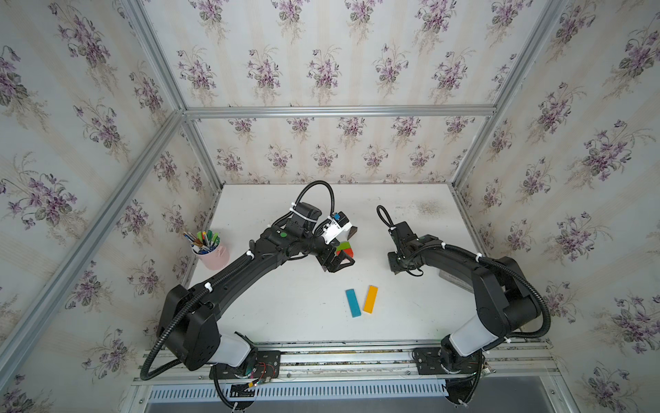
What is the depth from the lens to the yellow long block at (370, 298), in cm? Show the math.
Edge pixels: (367, 311), (373, 285)
Physical size ≈ 9.0 cm
Size in the image = √((373 - 367)² + (311 - 285)²) = 27 px
Focal length ≈ 250 px
Distance = focal length · physical size / size in the image = 250 · 9.0 / 27 = 83.3 cm
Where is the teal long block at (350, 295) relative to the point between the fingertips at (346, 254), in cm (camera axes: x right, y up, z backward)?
2.2, -16.1, -11.0
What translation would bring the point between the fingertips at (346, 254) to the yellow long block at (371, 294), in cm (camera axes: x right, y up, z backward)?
9.7, -16.2, -12.4
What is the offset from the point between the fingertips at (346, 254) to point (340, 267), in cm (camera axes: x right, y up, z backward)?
-2.1, -2.3, 7.2
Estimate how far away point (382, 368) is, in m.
0.741
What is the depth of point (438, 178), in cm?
126.5
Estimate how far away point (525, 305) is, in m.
0.466
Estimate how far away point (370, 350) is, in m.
0.777
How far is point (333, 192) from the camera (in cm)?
68.1
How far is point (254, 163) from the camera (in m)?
1.169
